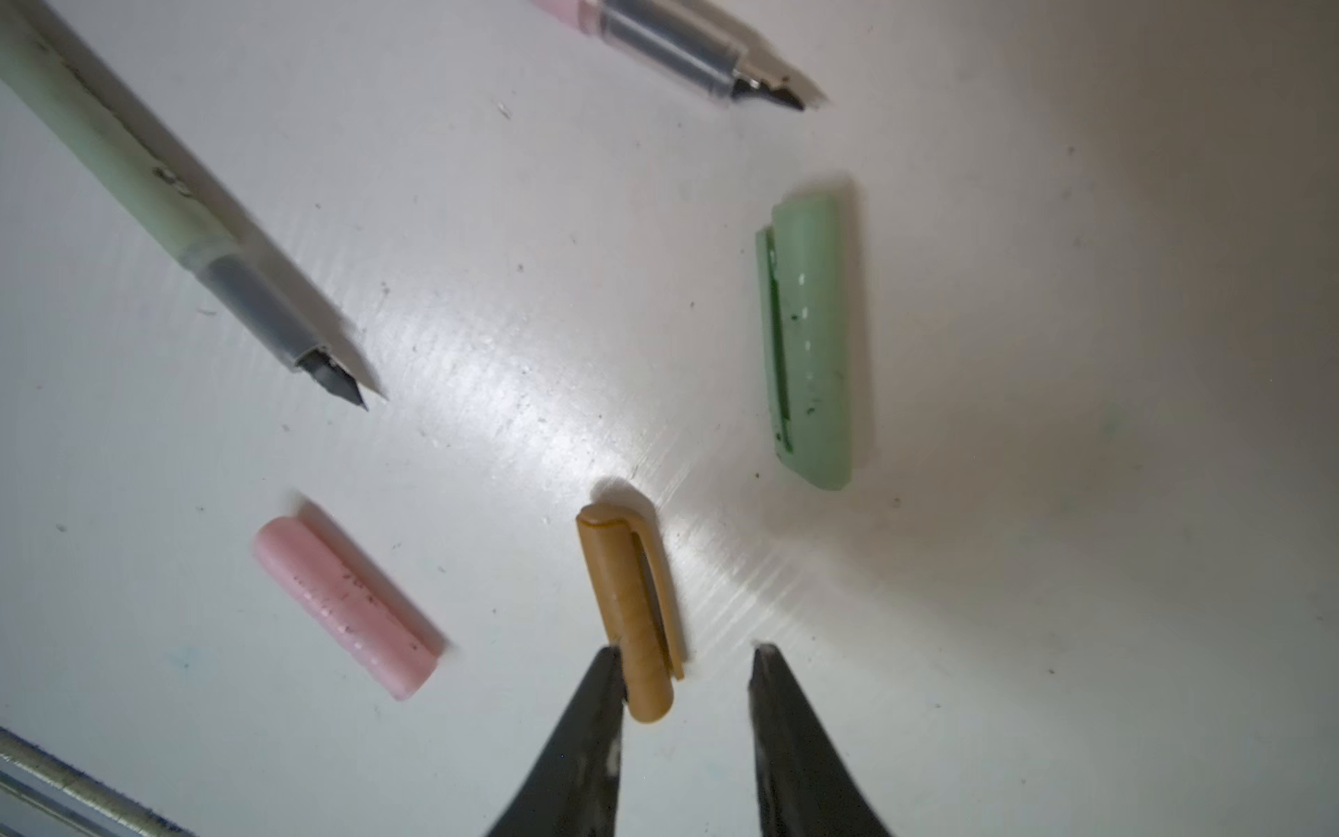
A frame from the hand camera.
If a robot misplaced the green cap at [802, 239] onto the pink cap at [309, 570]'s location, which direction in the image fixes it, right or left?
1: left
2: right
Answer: 2
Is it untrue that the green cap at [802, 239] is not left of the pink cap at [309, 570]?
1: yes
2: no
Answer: 2
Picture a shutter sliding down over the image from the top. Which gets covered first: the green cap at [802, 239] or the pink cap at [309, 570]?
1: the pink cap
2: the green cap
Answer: 2
